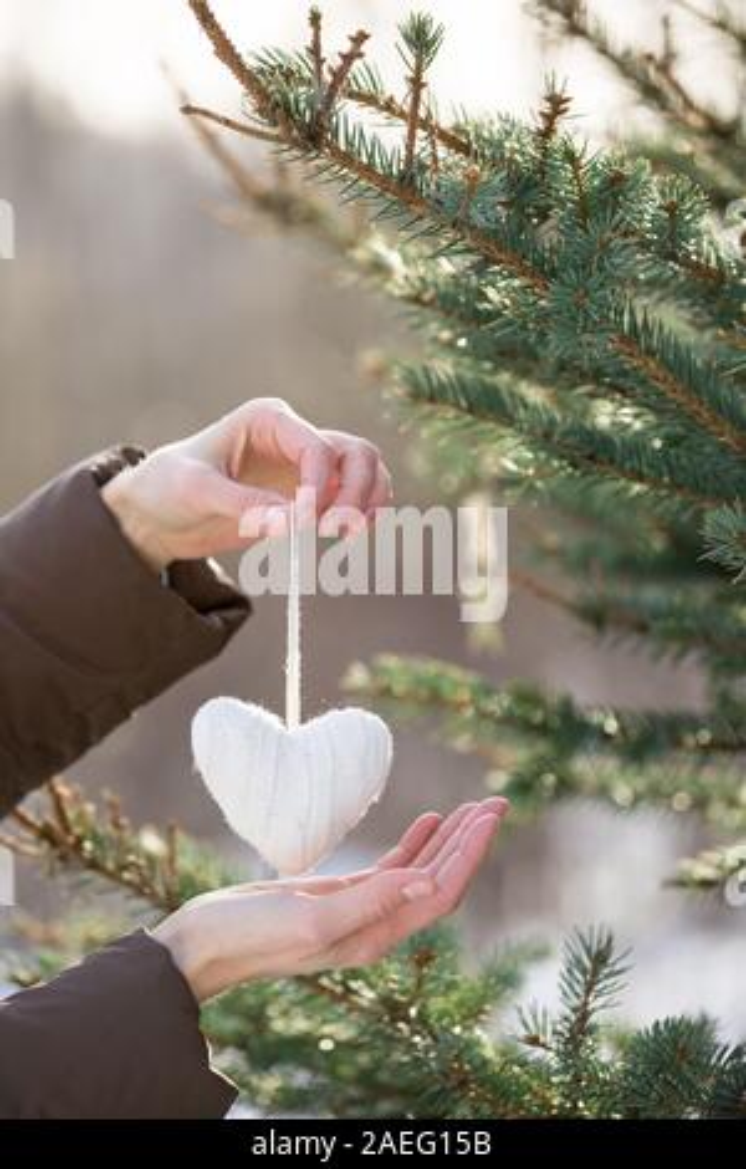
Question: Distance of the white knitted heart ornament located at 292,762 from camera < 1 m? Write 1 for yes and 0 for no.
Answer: 0

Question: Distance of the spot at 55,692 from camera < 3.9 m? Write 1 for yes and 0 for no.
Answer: 1

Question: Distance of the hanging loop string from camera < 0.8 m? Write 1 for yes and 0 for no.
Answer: 0

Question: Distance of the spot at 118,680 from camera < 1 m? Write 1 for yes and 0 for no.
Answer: 0

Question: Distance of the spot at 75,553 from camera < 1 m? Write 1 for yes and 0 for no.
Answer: 0

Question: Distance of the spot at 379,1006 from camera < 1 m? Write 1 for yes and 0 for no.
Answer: 0

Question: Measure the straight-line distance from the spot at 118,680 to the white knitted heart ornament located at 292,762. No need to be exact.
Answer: 0.3 m

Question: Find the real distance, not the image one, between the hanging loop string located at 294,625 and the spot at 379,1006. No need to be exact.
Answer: 0.3 m

